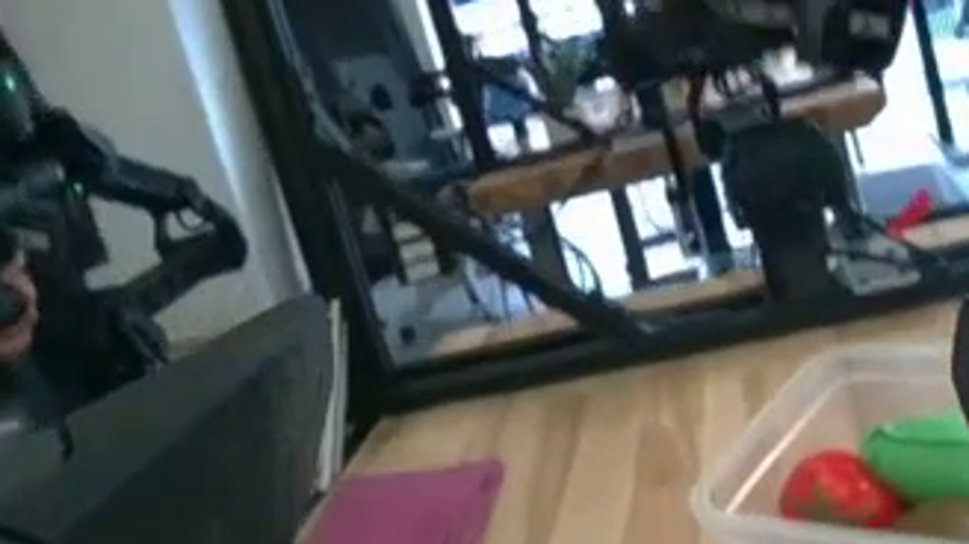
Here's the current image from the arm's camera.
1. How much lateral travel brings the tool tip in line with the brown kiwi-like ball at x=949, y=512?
0.145 m right, roughly.
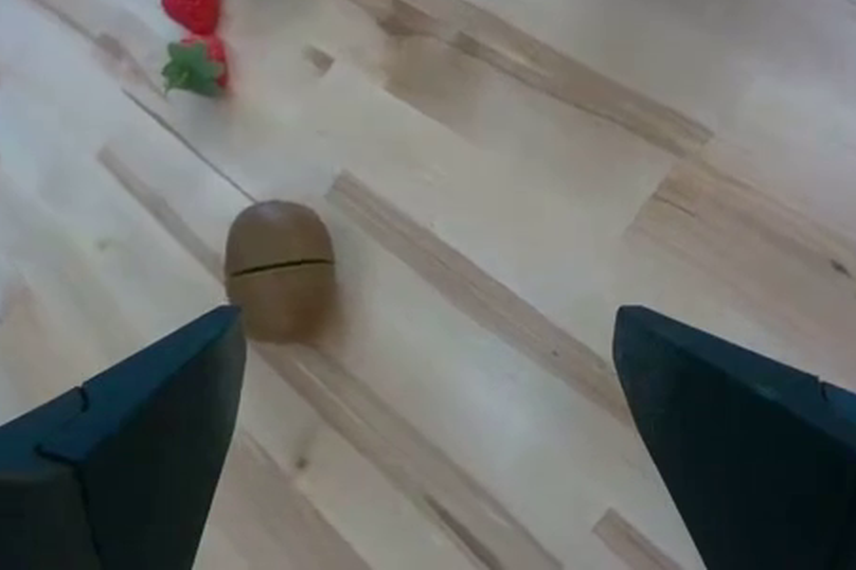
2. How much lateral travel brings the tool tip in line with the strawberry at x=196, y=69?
0.115 m left, roughly.
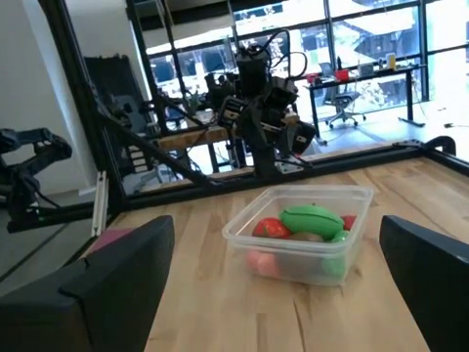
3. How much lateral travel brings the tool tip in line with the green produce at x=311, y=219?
0.063 m right, roughly.
